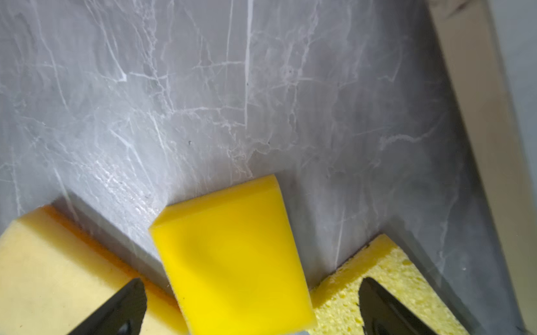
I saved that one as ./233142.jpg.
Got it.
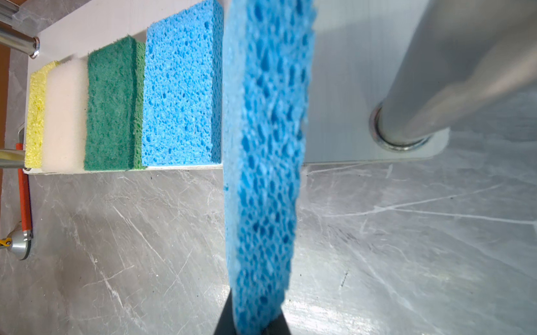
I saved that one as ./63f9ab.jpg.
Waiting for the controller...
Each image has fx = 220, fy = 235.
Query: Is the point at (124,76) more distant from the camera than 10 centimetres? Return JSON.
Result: {"value": true}
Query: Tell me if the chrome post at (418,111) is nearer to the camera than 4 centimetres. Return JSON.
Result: {"value": false}
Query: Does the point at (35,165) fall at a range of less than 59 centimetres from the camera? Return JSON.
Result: {"value": true}
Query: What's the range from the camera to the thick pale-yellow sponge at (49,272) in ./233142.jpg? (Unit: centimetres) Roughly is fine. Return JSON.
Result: {"value_cm": 11}
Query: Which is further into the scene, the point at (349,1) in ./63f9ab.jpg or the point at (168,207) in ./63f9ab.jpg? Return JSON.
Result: {"value": "point at (168,207) in ./63f9ab.jpg"}
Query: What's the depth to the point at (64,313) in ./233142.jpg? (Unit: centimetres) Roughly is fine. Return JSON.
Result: {"value_cm": 12}
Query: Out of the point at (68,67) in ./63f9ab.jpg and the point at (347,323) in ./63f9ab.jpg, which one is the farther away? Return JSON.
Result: {"value": "point at (68,67) in ./63f9ab.jpg"}
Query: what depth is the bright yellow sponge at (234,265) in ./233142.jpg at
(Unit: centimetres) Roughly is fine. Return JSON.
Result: {"value_cm": 12}
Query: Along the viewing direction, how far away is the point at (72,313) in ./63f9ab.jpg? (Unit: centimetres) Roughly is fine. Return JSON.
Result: {"value_cm": 35}
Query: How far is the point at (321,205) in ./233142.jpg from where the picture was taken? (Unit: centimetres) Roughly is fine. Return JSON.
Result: {"value_cm": 14}
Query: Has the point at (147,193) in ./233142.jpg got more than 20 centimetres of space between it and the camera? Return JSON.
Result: {"value": false}
